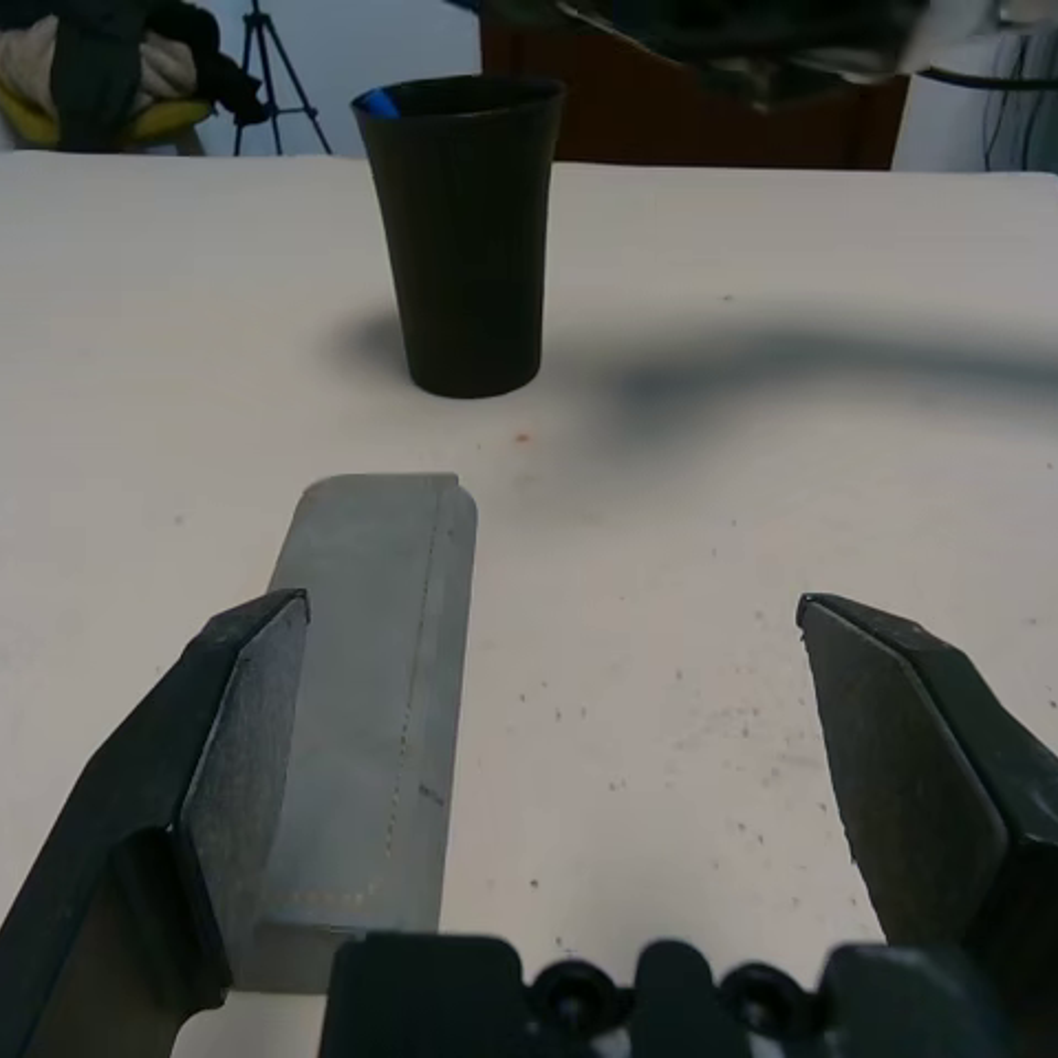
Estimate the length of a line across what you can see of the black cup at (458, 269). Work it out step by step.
True size ≈ 13.1 cm
Opposite edges: (458, 78), (458, 395)
Apparent size = 395 - 78 = 317 px
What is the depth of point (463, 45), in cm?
202.5
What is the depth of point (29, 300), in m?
0.506
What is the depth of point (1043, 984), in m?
0.073
